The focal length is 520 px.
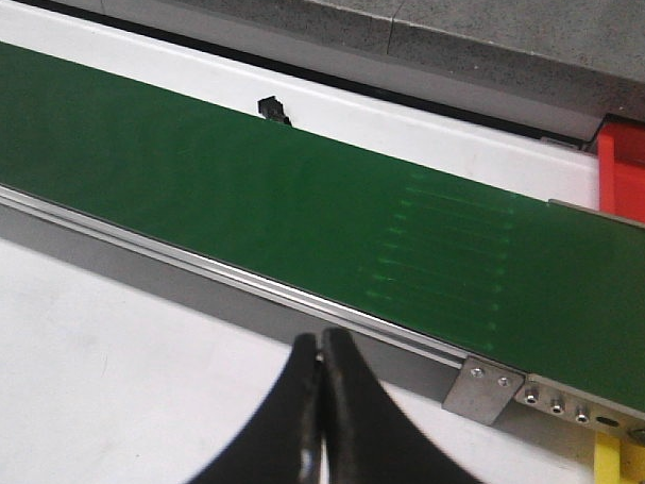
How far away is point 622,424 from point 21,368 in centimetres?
37.1

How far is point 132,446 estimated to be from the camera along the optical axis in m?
0.328

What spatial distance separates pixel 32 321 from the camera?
0.376 metres

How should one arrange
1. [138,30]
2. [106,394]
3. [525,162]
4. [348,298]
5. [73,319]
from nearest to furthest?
[348,298], [106,394], [73,319], [525,162], [138,30]

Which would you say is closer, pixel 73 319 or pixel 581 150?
pixel 73 319

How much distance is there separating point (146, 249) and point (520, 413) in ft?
0.897

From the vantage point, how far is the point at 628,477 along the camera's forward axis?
0.333 meters

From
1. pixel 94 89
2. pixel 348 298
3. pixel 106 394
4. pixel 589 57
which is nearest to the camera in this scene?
pixel 348 298

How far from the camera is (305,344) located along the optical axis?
0.106 meters

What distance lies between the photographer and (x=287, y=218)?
36.3 cm

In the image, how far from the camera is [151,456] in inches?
12.80

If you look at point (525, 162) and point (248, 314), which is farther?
point (525, 162)

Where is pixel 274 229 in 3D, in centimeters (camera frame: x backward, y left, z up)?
(-35.6, 3.3, 0.9)

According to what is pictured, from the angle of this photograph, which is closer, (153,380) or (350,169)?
(153,380)

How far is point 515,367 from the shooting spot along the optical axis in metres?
0.304

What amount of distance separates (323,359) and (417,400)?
0.928 feet

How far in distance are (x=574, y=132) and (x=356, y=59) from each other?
0.239 metres

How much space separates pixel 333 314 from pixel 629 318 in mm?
184

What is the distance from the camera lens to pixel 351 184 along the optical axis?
390 millimetres

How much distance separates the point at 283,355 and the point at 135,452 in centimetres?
11.0

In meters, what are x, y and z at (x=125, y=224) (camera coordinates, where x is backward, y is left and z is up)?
(-0.347, 0.130, 0.011)

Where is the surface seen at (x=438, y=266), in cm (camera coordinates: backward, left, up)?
(-34.7, -7.6, -1.6)

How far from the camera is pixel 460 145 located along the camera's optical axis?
542mm
